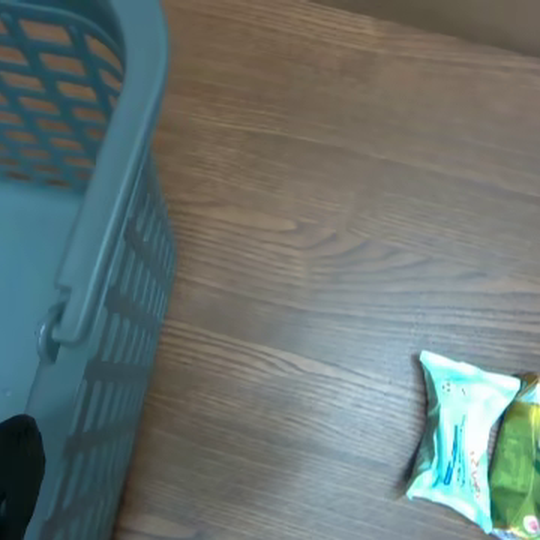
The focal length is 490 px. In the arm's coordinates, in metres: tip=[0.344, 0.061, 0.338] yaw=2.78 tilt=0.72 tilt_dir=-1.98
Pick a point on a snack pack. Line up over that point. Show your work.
Snack pack: at (473, 392)
Going straight down, the gripper lands at: (272, 412)
Error right in the picture ≈ 0.171 m
Error up in the picture ≈ 0.019 m
Picture right, in the arm's axes = (cos(yaw), sin(yaw)) = (cos(2.78), sin(2.78)) = (-0.935, 0.354)
Picture up, in the arm's axes = (-sin(yaw), cos(yaw)) = (-0.354, -0.935)
Move = error right · picture right + error up · picture up = 0.171 · (-0.935, 0.354) + 0.019 · (-0.354, -0.935) = (-0.167, 0.043) m
New position = tip + move = (0.344, 0.061) + (-0.167, 0.043) = (0.177, 0.104) m
Length of the move = √((-0.167)² + 0.043²) = 0.172 m
Lined up before the move (within 0.02 m)? 0.172 ≥ 0.02, so no
